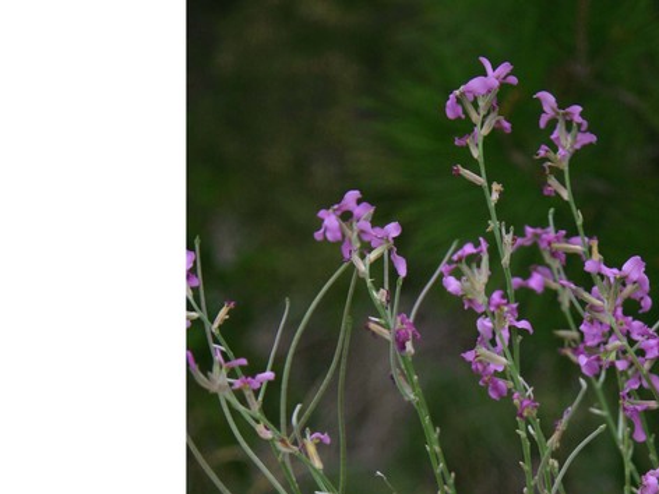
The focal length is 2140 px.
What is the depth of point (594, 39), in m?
1.127
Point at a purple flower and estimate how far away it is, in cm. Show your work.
Location: (480, 103)
Edge pixels: (461, 145), (503, 62)
Span in pixels = sqrt((503 - 461)^2 + (145 - 62)^2) = 93 px
Physical span ≈ 3.2 cm
Distance = focal length * physical span / span in pixels = 2140 * 3.2 / 93 = 73.6 cm
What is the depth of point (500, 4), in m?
1.135
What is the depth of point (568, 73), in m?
1.128
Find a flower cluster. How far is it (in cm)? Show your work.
Location: (489, 321)
Edge pixels: (464, 246), (521, 417)
Span in pixels = sqrt((521 - 464)^2 + (417 - 246)^2) = 180 px
Physical span ≈ 6.2 cm
Distance = focal length * physical span / span in pixels = 2140 * 6.2 / 180 = 73.7 cm
